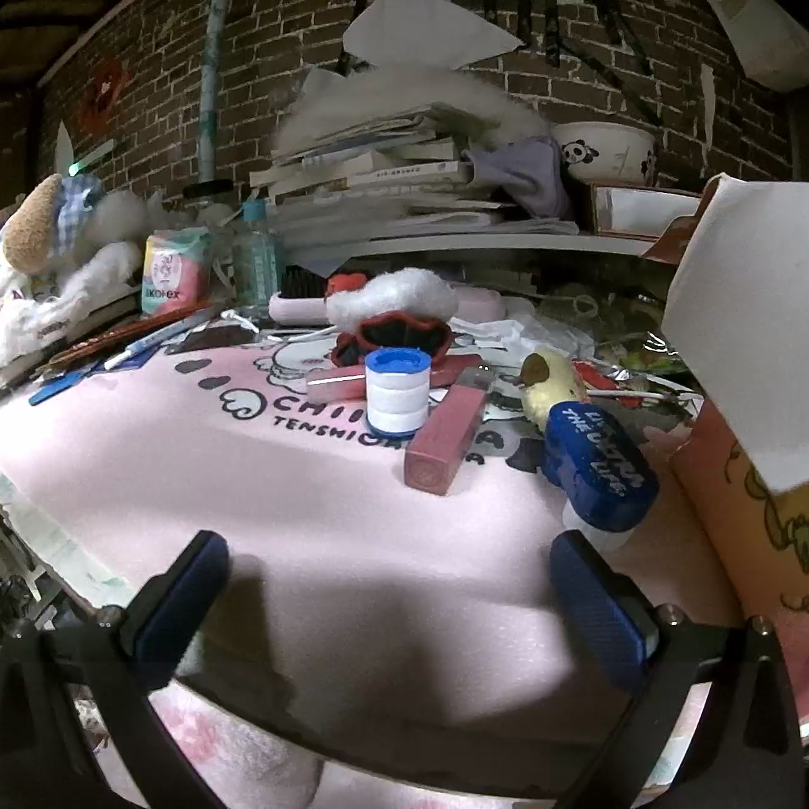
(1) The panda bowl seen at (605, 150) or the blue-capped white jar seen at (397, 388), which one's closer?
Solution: blue-capped white jar
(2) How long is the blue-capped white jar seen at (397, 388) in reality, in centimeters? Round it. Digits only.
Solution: 4
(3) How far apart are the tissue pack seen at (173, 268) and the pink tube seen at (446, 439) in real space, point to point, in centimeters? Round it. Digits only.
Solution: 33
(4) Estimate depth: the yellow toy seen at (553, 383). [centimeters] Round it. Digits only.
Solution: 17
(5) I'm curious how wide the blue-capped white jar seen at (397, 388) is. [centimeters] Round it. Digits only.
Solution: 3
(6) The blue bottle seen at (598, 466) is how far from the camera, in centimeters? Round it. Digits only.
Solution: 12
